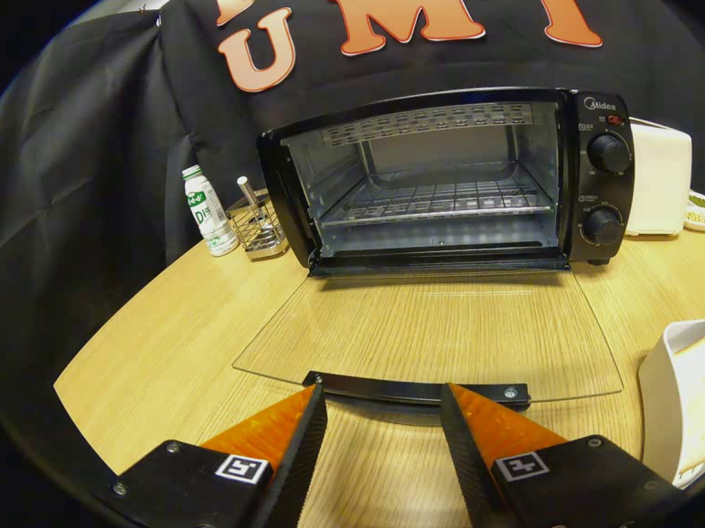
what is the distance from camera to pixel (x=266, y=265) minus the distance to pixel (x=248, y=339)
13.7 cm

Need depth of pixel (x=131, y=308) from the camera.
44.3 cm

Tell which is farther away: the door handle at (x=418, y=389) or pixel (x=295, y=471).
the door handle at (x=418, y=389)

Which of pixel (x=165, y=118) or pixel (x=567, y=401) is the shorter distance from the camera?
pixel (x=567, y=401)

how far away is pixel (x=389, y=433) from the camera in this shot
16.0 cm

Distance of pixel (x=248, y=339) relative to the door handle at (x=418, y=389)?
19.1 cm

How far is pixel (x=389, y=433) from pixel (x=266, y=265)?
31.7 cm

